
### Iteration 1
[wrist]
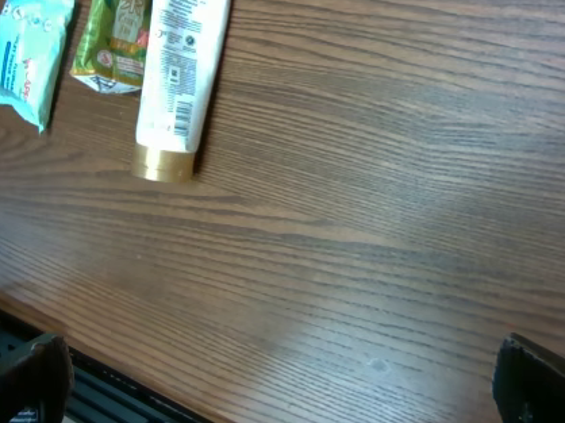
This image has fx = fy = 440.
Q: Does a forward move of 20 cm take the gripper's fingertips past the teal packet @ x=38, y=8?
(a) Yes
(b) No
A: b

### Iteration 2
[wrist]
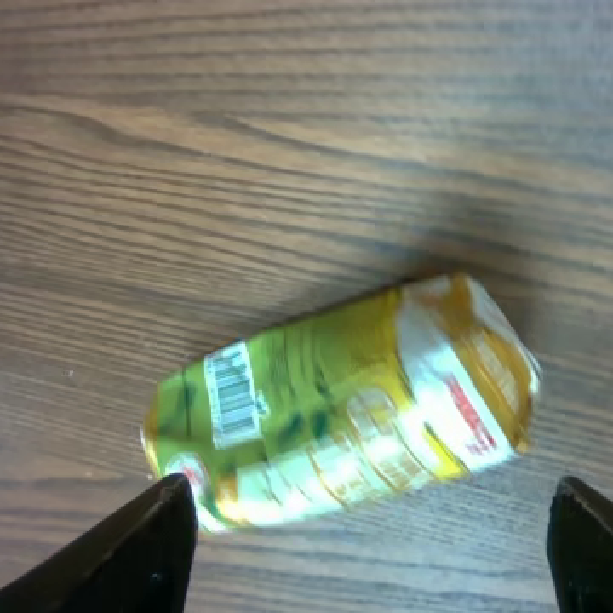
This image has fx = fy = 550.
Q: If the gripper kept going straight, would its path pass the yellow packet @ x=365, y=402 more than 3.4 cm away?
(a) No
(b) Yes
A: a
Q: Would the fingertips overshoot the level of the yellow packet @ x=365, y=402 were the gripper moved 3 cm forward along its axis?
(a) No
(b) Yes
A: a
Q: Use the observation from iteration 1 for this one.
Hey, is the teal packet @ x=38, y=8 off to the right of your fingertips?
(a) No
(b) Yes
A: a
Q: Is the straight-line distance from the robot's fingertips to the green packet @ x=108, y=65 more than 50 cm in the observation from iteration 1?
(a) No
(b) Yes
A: a
